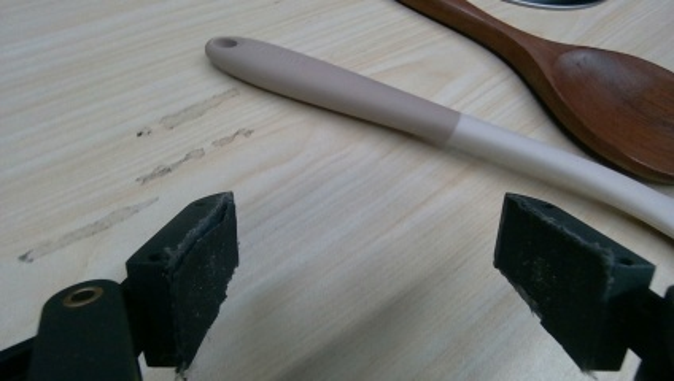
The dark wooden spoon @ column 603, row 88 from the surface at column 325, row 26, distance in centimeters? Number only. 15.2
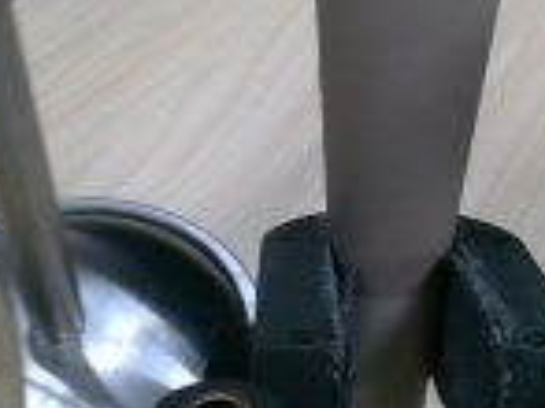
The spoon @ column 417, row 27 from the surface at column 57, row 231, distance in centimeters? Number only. 19.1
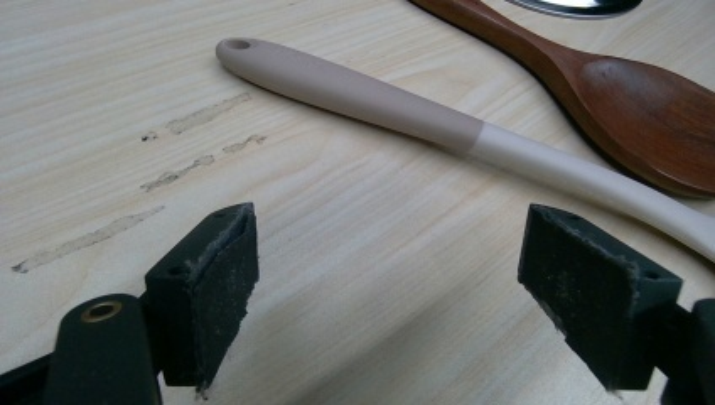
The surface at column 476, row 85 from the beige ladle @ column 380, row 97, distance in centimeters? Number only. 6.4
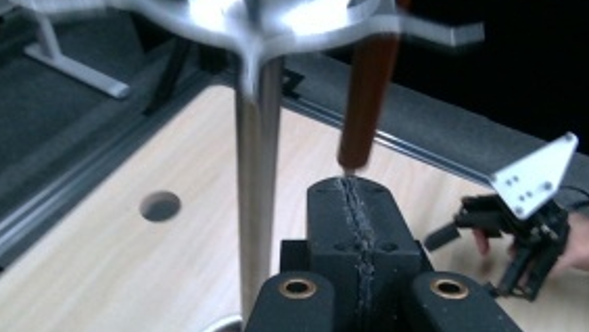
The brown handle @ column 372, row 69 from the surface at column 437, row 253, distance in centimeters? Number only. 45.1
